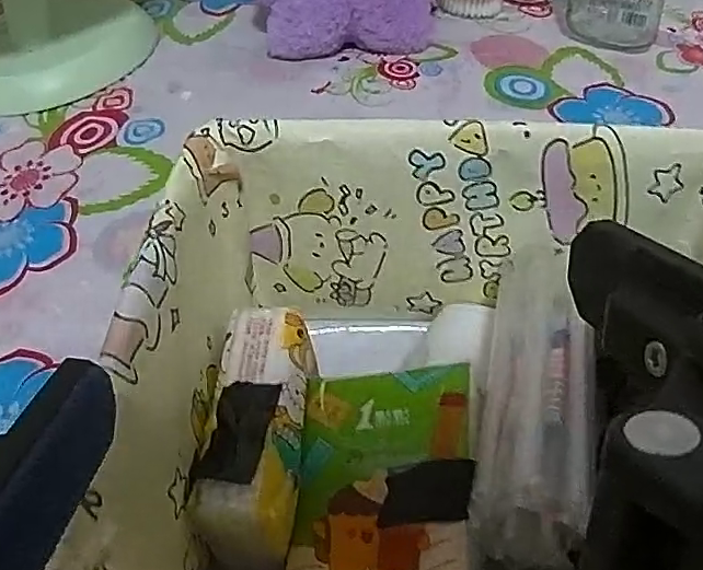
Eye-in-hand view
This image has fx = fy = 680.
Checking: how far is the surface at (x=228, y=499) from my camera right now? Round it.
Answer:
Close to 0.17 m.
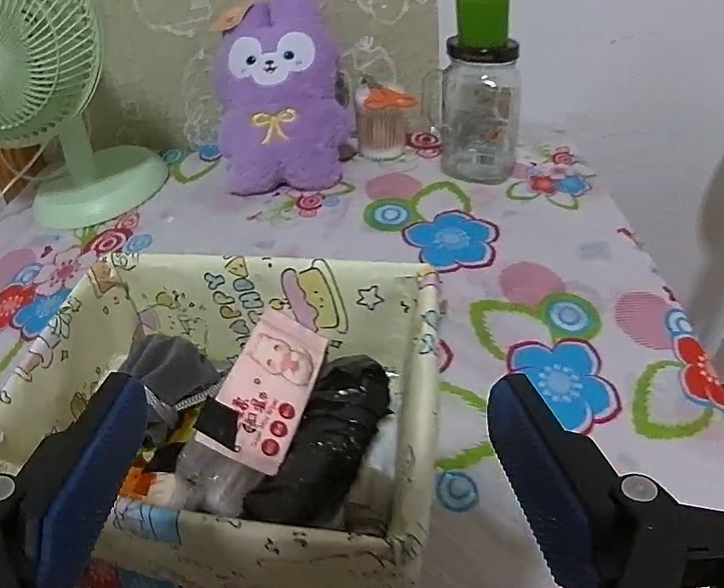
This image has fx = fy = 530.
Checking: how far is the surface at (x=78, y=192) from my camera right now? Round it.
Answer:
Close to 0.53 m.
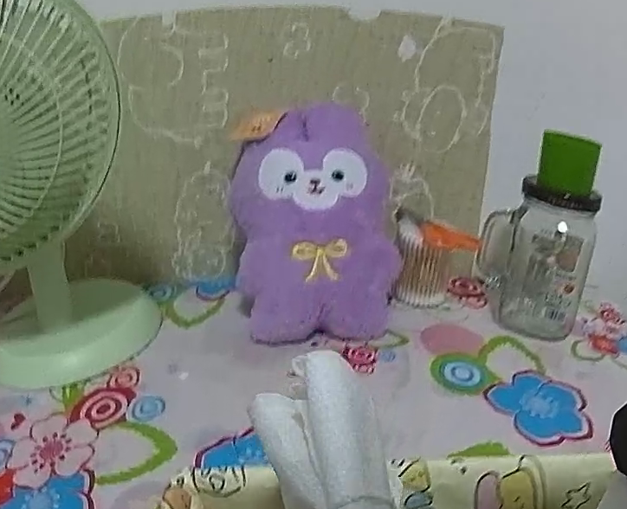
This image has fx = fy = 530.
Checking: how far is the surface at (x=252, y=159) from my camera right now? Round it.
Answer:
Close to 0.47 m.
